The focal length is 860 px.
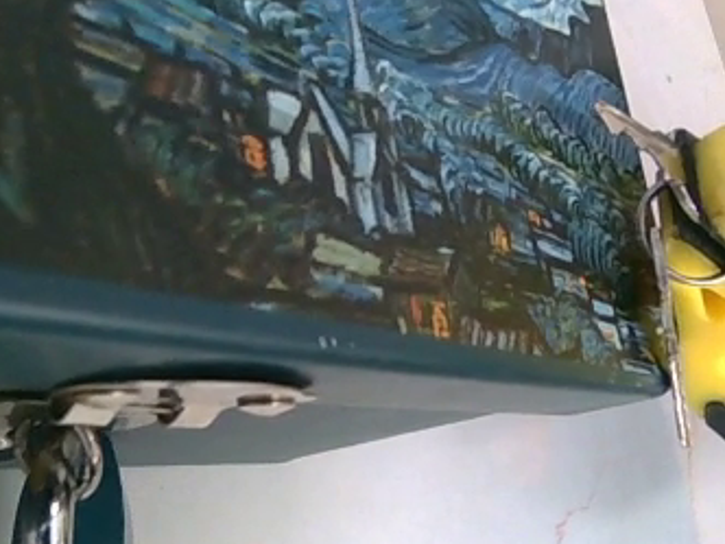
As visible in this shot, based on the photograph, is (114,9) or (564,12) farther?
(564,12)

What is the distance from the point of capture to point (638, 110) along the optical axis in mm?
419

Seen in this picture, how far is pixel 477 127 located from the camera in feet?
0.303

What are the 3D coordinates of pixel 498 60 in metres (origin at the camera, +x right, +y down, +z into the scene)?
(0.016, -0.025, 0.101)

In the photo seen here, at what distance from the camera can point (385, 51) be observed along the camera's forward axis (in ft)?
0.270

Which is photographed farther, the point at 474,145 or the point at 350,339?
the point at 474,145

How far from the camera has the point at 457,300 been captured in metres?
0.080

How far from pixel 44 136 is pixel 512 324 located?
51 mm

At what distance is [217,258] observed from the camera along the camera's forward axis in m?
0.059

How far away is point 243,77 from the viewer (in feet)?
0.217

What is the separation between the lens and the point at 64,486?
7.2cm

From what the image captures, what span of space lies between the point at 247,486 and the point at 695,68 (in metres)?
0.478

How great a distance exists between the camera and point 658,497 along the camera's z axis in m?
0.301

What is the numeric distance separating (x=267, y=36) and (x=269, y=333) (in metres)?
0.025

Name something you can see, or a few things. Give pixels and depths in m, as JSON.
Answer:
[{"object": "key", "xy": [662, 217], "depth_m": 0.118}]

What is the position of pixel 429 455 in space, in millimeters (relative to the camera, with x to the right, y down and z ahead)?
(15, 43, 200)

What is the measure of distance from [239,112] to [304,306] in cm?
1.5
